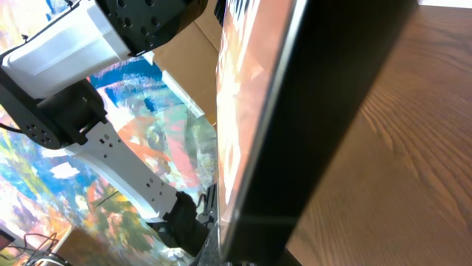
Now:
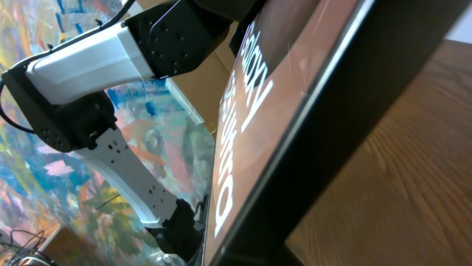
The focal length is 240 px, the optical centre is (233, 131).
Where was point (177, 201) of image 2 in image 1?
[177, 193]
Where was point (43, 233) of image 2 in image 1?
[55, 235]
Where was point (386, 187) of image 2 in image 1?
[394, 165]
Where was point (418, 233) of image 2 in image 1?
[430, 210]
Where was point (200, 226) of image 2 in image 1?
[204, 218]
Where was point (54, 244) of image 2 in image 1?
[68, 245]
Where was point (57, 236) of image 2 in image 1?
[69, 237]
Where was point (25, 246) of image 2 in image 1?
[39, 248]
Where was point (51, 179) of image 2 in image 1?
[58, 182]
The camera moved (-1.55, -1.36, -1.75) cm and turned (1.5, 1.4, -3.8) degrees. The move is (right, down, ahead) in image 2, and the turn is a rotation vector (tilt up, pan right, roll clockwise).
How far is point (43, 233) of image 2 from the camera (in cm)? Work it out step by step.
Same point in image 1: (55, 235)
Lens distortion: small
Without the rotation = (55, 235) rotated by (-1.5, -1.4, 3.8) degrees = (37, 232)
Disparity in x = 37 - 43 = -6 px, too small to triangulate
Depth ≈ 132.9 cm
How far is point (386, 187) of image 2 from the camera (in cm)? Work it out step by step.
Same point in image 1: (394, 165)
Lens distortion: small
Without the rotation = (394, 165) rotated by (-1.5, -1.4, 3.8) degrees = (384, 181)
Disparity in y = 181 - 187 = -6 px, too small to triangulate
Depth ≈ 42.4 cm
